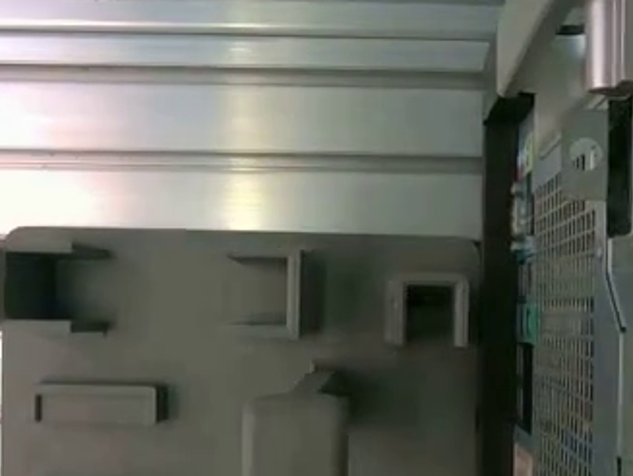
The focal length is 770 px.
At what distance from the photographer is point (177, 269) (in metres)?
0.357

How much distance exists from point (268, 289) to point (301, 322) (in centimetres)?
4.1

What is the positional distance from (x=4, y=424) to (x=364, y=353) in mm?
167

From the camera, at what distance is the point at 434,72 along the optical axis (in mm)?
360

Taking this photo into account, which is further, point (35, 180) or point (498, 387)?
point (35, 180)

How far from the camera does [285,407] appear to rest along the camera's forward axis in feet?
0.696

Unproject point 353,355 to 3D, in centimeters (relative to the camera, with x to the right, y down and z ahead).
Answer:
(1.7, 5.3, 34.7)

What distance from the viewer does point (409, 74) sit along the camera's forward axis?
0.361 m

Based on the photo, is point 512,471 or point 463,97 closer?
point 512,471

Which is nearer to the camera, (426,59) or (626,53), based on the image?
(626,53)

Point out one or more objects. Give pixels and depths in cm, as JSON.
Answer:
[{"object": "grey holder tray", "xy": [171, 430], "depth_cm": 35.1}]

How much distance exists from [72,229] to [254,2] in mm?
134

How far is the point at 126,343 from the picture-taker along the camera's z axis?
14.03 inches

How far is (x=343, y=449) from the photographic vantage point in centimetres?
21.0

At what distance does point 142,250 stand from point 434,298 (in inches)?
5.30

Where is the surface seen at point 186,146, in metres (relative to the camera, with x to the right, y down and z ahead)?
(-0.059, -0.042, 0.368)

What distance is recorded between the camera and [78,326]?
1.089 ft

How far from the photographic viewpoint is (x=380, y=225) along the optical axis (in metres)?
0.356
